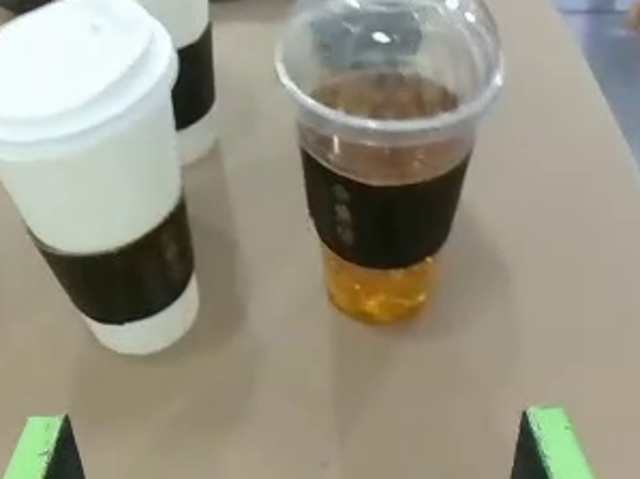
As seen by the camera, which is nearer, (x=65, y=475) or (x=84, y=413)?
(x=65, y=475)

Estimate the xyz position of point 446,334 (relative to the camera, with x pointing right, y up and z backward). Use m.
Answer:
(0.064, -0.048, -0.386)

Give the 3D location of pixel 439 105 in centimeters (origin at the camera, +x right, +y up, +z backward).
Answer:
(4.3, 4.8, -27.3)

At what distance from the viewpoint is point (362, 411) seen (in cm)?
36.0

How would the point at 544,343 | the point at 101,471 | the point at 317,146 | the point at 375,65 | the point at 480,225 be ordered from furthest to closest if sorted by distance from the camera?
the point at 480,225, the point at 544,343, the point at 101,471, the point at 317,146, the point at 375,65

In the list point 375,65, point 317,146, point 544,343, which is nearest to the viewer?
point 375,65

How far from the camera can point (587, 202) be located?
1.451ft

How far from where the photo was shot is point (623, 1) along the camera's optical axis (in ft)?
7.122

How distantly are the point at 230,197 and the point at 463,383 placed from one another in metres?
0.180

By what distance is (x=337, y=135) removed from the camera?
281 millimetres

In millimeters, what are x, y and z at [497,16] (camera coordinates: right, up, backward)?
(138, 172, -573)

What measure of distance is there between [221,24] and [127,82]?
331 mm

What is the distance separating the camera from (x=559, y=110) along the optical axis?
498 mm

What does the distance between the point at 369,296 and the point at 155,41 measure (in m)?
0.160

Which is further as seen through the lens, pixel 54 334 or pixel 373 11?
pixel 54 334

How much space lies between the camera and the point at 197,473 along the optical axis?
0.342 meters

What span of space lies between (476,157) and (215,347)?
20.1cm

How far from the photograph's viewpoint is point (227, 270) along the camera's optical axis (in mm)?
420

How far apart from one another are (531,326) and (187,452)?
7.18 inches

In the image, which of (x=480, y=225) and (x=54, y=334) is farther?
(x=480, y=225)

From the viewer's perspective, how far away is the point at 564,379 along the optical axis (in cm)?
36.6

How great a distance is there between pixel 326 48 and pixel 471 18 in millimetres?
56

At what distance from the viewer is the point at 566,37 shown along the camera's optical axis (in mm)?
553
